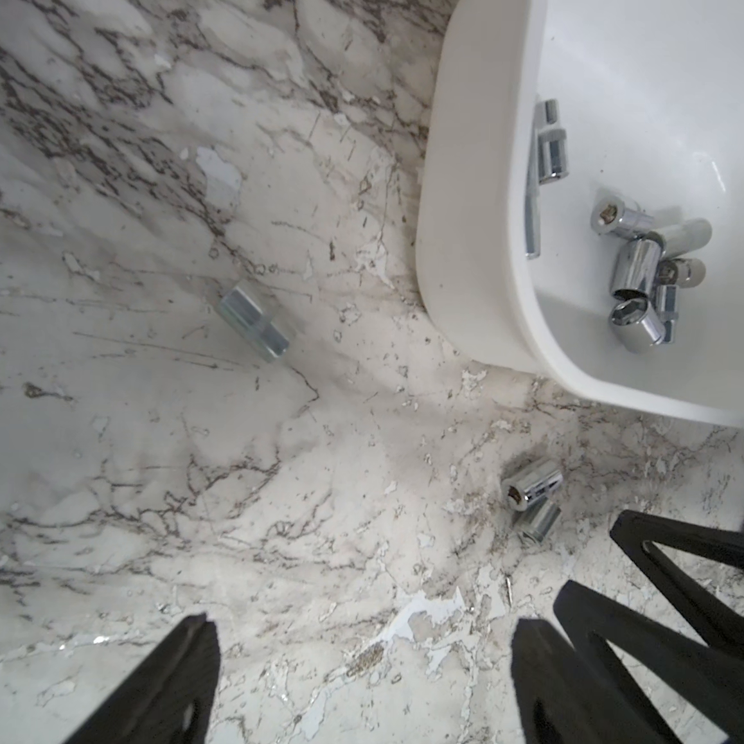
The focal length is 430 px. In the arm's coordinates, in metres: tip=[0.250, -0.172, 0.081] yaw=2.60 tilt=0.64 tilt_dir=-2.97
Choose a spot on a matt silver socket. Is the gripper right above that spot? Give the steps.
Matt silver socket: at (526, 488)
Spot straight below the gripper: (266, 529)
Error right in the image ≈ 0.116 m
Error up in the image ≈ 0.002 m
Image right, in the arm's axes = (cos(yaw), sin(yaw)) = (cos(2.60), sin(2.60)) = (-0.857, 0.516)
Image up, in the arm's axes = (-sin(yaw), cos(yaw)) = (-0.516, -0.857)
Move = error right · image right + error up · image up = 0.116 · (-0.857, 0.516) + 0.002 · (-0.516, -0.857) = (-0.100, 0.058) m
Target = tip + move = (0.250, -0.172) + (-0.100, 0.058) = (0.150, -0.114) m
Distance to move = √((-0.100)² + 0.058²) = 0.116 m
Lined up (within 0.02 m)? 0.116 ≥ 0.02, so no
